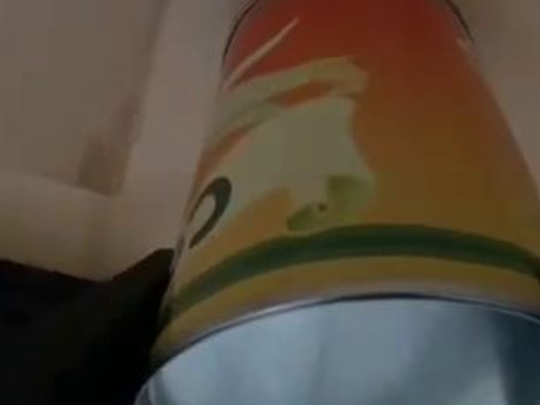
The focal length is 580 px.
By my estimate, the orange can seen at (362, 197) is 7.6 cm from the camera.
The straight-line distance between the orange can seen at (362, 197) and the point at (152, 195) is 14.6 cm.
Between the point at (120, 43) and the point at (476, 375), the lens is nearest to the point at (476, 375).
